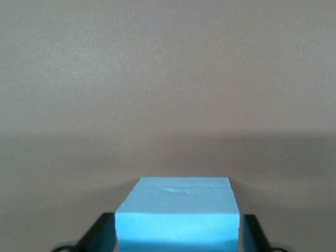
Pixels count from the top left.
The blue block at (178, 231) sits 50 millimeters from the gripper's fingertips.
